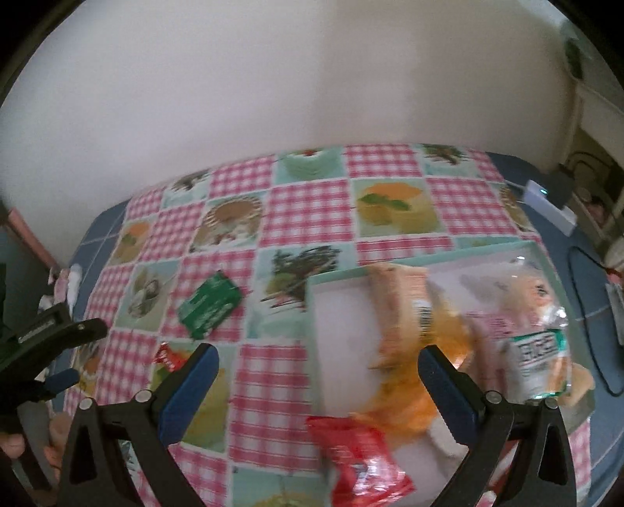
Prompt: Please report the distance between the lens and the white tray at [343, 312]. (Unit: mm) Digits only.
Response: 231

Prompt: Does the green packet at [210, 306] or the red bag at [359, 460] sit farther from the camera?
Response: green packet

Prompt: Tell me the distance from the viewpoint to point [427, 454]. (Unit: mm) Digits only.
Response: 143

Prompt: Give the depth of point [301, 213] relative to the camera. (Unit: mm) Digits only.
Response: 327

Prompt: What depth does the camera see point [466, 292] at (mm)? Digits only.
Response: 221

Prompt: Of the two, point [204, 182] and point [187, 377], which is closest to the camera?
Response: point [187, 377]

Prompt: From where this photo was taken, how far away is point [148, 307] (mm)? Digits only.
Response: 281

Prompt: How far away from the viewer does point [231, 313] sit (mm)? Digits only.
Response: 256

